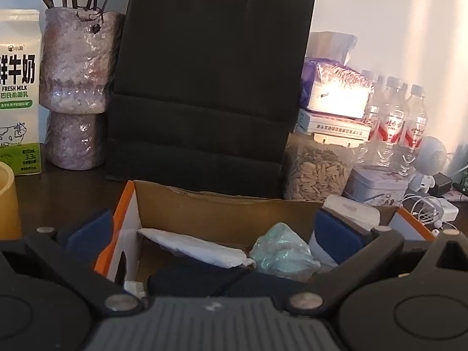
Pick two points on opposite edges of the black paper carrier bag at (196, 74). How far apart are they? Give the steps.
Actual size ≈ 25.6 cm
Edges: (117, 62), (298, 90)
Apparent size = √((298 - 117)² + (90 - 62)²) = 183 px
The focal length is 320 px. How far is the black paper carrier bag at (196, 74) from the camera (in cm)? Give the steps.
Distance from the camera = focal length × actual size / apparent size = 320 × 25.6 / 183 = 44.8 cm
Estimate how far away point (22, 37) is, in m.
0.350
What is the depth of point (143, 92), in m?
0.432
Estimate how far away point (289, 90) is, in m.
0.429
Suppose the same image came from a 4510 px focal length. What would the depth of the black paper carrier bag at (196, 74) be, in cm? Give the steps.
Distance from the camera = focal length × actual size / apparent size = 4510 × 25.6 / 183 = 630.9 cm
